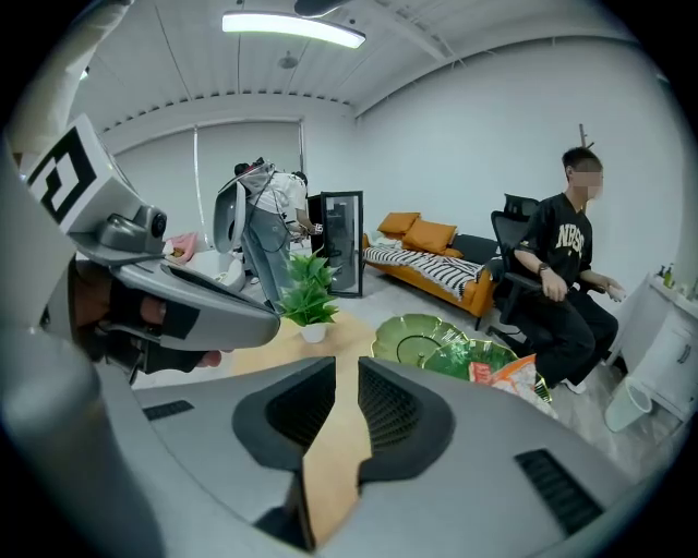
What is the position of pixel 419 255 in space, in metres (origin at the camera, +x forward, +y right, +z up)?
(1.691, 0.785, 0.249)

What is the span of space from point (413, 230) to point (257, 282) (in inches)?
89.09

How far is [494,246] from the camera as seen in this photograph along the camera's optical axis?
1.27 m

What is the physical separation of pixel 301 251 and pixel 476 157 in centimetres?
279.4

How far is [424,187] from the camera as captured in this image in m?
1.82

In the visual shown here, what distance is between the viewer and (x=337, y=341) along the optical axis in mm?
560

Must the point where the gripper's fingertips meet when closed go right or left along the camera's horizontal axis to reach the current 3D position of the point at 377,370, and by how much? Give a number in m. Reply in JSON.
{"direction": "right", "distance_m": 0.025}

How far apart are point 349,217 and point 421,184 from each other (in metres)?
1.19

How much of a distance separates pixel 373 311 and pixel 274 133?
3149 mm

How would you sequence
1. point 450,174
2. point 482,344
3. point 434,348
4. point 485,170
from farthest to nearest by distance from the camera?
point 450,174 → point 485,170 → point 434,348 → point 482,344

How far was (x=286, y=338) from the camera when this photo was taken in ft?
1.90

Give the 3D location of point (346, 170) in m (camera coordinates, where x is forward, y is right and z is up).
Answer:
(2.672, -0.007, 1.954)

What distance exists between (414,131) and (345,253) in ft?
6.25

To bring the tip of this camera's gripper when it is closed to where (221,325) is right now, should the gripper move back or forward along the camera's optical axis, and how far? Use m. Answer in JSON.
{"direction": "back", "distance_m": 0.024}

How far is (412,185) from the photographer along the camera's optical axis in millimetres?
1951

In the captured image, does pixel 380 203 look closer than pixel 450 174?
No

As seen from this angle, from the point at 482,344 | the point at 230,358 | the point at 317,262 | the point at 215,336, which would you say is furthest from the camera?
the point at 230,358

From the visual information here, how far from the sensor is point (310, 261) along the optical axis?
1.620 ft

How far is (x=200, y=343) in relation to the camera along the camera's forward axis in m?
0.07

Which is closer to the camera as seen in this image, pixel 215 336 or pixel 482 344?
pixel 215 336

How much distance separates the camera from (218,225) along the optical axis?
91.8 centimetres

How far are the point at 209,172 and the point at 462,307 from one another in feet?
12.16

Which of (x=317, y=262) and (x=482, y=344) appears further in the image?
(x=317, y=262)

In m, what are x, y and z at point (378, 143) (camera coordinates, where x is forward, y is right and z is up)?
(2.186, 0.517, 2.170)

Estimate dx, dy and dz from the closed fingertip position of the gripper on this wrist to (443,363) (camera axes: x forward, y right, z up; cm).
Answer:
(6.9, 12.7, -5.3)

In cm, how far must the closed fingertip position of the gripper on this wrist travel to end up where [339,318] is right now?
58.7

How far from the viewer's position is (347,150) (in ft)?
8.38
